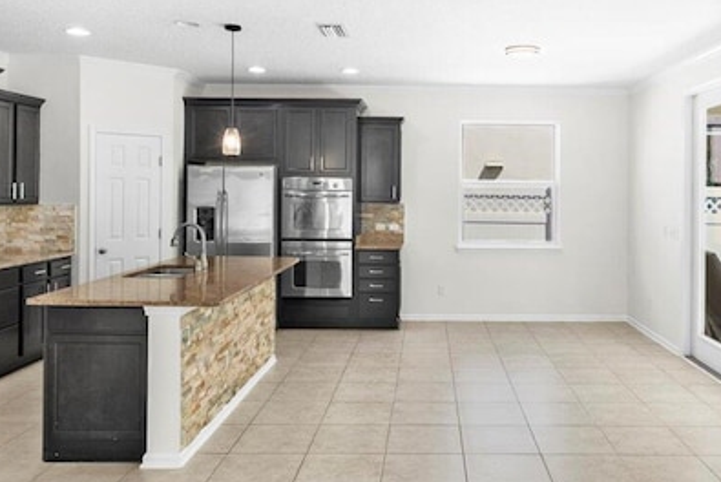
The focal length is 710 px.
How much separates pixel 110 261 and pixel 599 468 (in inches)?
179

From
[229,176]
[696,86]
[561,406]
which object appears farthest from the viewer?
[229,176]

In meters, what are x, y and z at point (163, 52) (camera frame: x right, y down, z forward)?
(-1.66, -1.59, 5.95)

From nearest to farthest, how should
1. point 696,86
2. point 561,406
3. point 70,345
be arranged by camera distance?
point 70,345 → point 561,406 → point 696,86

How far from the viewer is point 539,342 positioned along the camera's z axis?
21.9ft

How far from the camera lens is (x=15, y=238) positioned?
6.03 m

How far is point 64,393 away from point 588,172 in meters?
5.89

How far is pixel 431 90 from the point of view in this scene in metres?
7.64

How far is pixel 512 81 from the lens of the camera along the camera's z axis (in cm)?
723

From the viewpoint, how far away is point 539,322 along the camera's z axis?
770 centimetres

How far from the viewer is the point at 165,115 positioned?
22.2ft

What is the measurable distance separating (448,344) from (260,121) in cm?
290

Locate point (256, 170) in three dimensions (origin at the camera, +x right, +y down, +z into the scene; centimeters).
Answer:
(-102, -69, 693)

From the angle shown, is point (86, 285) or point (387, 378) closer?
point (86, 285)

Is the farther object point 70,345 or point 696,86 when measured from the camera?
point 696,86

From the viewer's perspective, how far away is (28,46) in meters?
5.75

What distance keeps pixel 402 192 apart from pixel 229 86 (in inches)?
86.0

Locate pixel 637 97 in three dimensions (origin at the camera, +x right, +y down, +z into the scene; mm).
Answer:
(2877, -1487, 7334)

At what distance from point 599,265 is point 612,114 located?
1.65 metres

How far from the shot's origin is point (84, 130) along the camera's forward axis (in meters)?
6.13

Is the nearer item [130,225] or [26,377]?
[26,377]

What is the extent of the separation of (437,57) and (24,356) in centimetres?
411

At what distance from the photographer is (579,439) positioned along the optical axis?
401 centimetres
